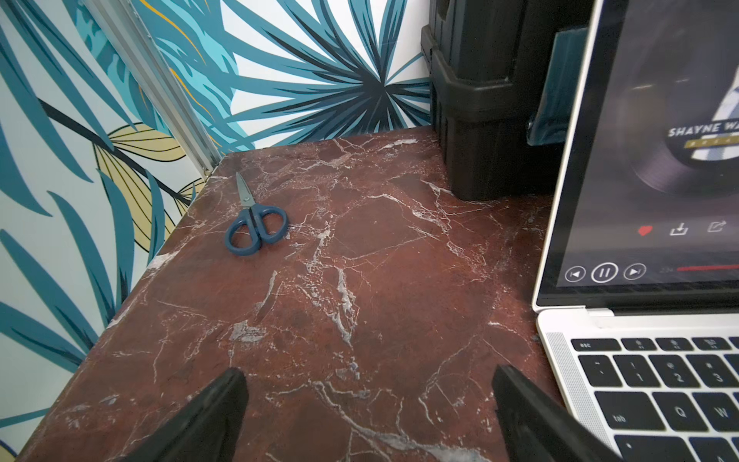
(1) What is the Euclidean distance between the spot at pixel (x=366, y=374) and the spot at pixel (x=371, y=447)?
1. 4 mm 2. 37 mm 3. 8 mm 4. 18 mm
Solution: 2.
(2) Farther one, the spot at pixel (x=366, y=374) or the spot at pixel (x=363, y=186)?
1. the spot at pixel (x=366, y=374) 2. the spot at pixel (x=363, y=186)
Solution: 2.
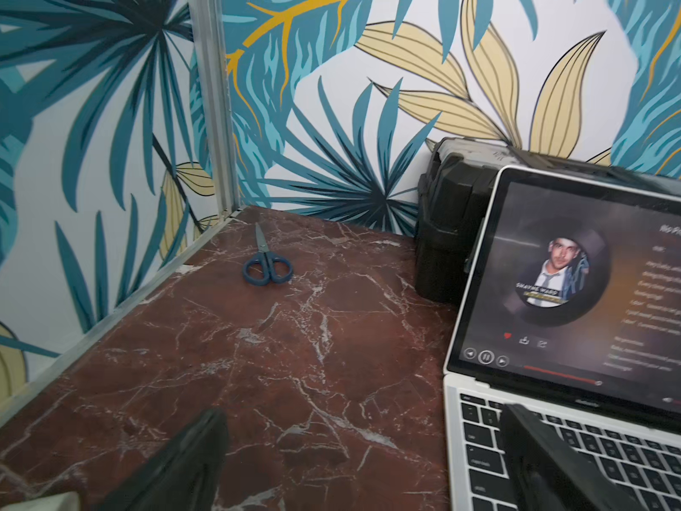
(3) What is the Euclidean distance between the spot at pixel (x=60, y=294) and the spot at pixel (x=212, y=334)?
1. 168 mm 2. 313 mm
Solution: 1.
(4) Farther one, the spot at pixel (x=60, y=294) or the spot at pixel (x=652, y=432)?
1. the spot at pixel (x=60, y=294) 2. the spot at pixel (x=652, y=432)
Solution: 1.
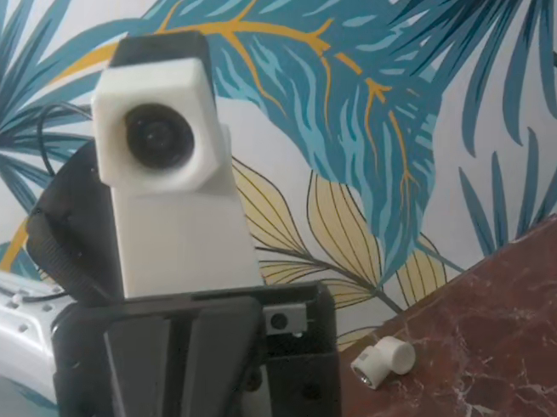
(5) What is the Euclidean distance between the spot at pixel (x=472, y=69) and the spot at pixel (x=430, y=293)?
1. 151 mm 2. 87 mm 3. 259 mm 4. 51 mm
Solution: 3.
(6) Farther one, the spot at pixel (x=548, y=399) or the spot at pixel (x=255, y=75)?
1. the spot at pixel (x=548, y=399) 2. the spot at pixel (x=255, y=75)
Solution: 2.
